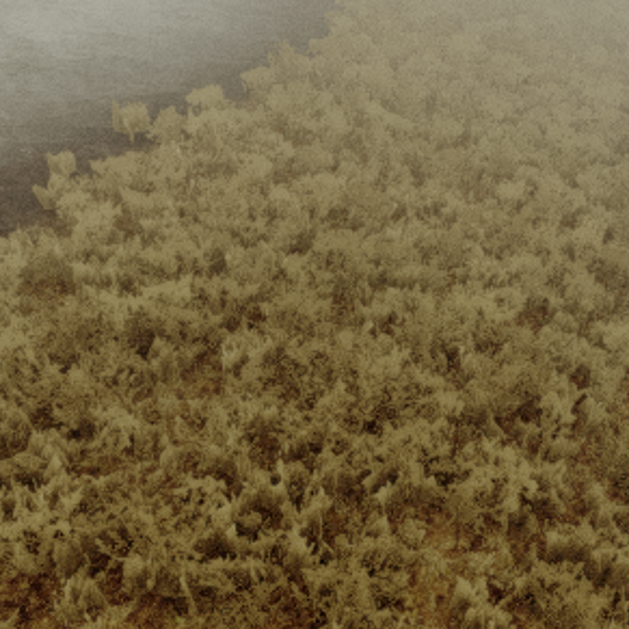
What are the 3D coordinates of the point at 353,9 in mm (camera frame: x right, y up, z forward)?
(881, 6657, 14641)

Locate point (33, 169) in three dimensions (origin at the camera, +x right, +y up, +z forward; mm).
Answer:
(-3210, 1750, 8738)

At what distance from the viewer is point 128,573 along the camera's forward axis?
15.9 ft

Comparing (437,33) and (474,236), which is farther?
(437,33)

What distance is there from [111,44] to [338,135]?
15.3ft

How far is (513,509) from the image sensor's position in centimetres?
514

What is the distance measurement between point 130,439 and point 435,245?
3954 mm

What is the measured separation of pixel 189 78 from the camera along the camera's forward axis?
445 inches

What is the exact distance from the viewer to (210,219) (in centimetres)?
782

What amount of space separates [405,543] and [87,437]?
261 cm

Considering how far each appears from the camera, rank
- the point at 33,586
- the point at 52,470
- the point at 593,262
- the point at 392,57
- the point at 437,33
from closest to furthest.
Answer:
the point at 33,586 < the point at 52,470 < the point at 593,262 < the point at 392,57 < the point at 437,33

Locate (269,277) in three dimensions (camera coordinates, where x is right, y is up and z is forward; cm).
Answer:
(-41, 40, 719)

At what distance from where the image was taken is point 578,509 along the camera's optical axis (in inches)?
226

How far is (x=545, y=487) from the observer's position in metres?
5.72

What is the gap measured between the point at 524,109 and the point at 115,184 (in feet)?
24.4

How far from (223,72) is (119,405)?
7751 millimetres

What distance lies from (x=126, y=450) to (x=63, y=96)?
6423mm

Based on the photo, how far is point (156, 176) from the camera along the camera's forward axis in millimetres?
8109

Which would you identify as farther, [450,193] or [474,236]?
[450,193]

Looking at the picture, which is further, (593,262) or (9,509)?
(593,262)

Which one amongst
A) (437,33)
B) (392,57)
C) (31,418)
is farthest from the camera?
(437,33)

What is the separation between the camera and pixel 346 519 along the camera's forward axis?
552 cm

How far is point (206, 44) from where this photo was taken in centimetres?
1254
